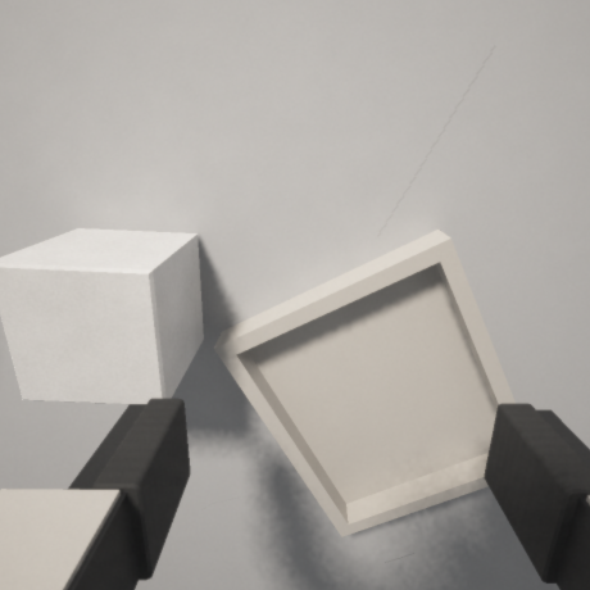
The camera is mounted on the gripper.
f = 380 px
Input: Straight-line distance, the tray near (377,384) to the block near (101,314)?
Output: 3.9 inches
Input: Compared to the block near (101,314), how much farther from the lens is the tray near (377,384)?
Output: 1.9 inches
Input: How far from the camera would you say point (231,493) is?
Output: 6.9 inches
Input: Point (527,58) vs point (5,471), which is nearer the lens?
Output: Point (527,58)
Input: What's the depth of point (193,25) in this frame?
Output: 4.2 inches
